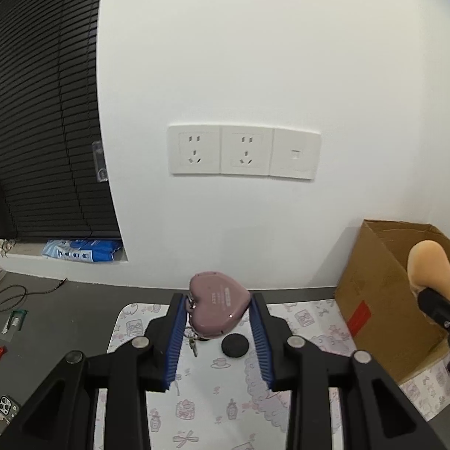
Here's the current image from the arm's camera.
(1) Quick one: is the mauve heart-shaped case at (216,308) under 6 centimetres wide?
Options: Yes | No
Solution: Yes
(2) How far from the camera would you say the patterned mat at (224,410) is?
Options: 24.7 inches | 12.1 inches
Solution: 12.1 inches
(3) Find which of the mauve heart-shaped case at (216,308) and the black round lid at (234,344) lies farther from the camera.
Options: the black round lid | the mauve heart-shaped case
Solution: the black round lid
